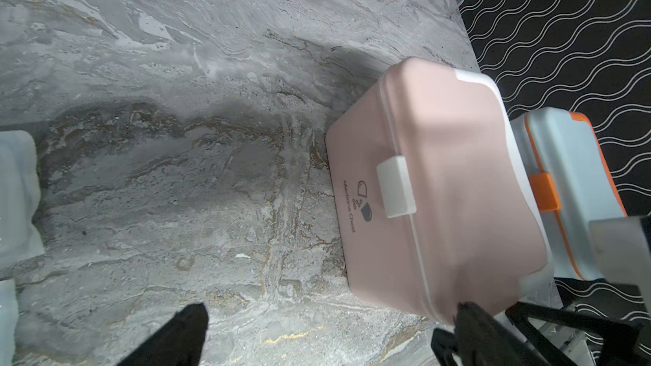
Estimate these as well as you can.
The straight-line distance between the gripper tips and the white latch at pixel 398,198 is 5.5 inches.
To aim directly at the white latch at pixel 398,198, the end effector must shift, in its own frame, down.
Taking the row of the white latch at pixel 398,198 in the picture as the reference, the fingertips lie below it.
